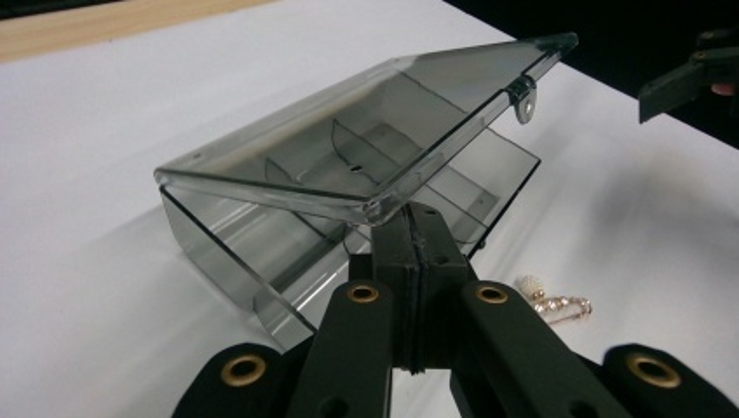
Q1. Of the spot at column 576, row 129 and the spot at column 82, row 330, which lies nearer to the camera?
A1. the spot at column 82, row 330

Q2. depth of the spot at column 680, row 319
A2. 24.3 cm

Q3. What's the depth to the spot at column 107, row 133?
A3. 23.5 cm

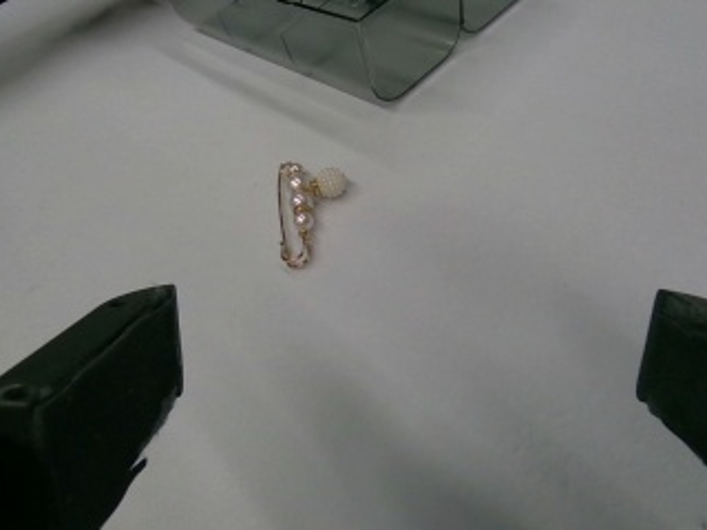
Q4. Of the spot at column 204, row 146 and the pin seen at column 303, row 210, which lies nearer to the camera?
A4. the pin seen at column 303, row 210

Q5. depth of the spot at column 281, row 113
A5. 23.8 cm

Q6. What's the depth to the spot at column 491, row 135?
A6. 19.2 cm

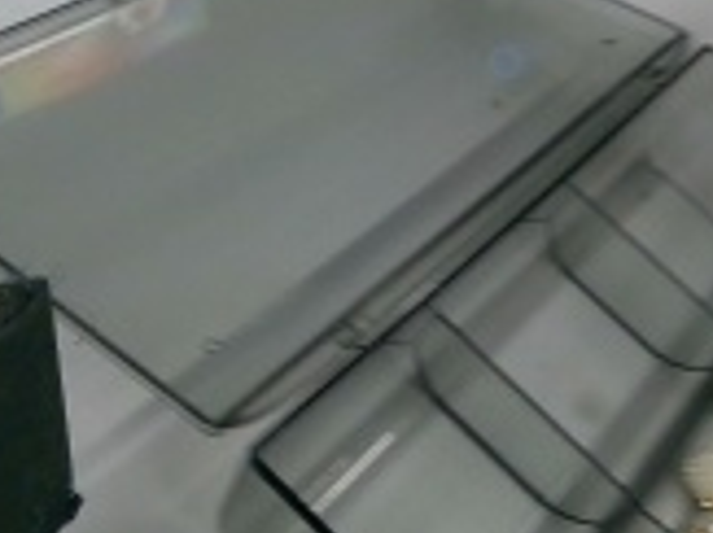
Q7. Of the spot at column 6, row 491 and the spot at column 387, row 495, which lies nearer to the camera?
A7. the spot at column 6, row 491

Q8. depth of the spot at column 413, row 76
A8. 27.9 cm

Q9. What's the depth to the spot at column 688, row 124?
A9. 27.4 cm

